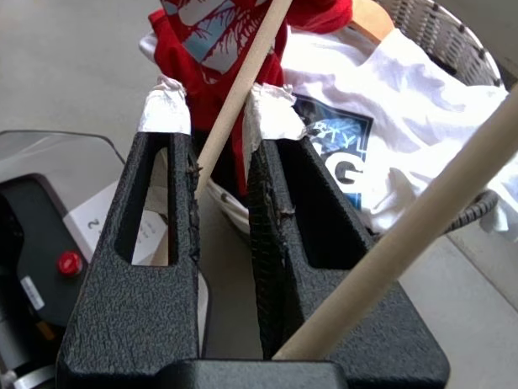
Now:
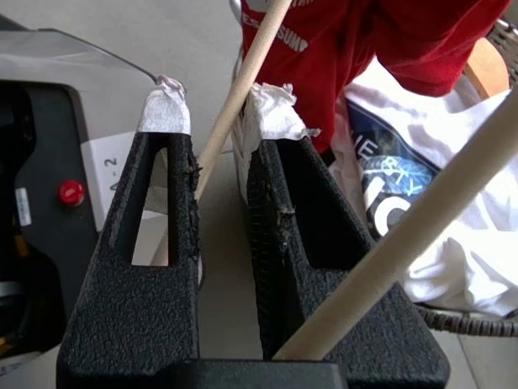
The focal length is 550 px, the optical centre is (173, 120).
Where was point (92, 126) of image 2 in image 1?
[67, 200]
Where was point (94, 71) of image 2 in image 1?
[55, 151]
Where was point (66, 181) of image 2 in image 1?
[62, 255]
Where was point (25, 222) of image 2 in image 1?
[39, 305]
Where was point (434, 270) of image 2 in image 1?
[389, 200]
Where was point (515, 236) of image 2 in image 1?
[444, 144]
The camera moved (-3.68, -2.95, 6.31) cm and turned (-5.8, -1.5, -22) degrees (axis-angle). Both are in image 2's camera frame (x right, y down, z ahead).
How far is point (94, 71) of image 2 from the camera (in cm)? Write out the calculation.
Match in image 1: (55, 151)
Lens distortion: small
With the camera's turn undone = (55, 151) rotated by (5.8, 1.5, 22) degrees = (77, 53)
Disparity in y = 53 - 71 = -18 px
Pixels from centre = 53 - 120 = -67 px
Depth = (focal length · move down - pixels from centre · move ahead) / disparity = (550 · (-2.95) - (-67) · 6.31) / (-18) = (-1622.5 - (-422.77)) / (-18) = -1199.73 / (-18) = 66.7 cm
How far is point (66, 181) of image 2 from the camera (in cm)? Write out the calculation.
Match in image 1: (62, 255)
Lens distortion: small
With the camera's turn undone = (62, 255) rotated by (5.8, 1.5, 22) degrees = (47, 151)
Disparity in y = 151 - 181 = -30 px
Pixels from centre = 151 - 120 = 31 px
Depth = (focal length · move down - pixels from centre · move ahead) / disparity = (550 · (-2.95) - 31 · 6.31) / (-30) = (-1622.5 - 195.61) / (-30) = -1818.11 / (-30) = 60.6 cm
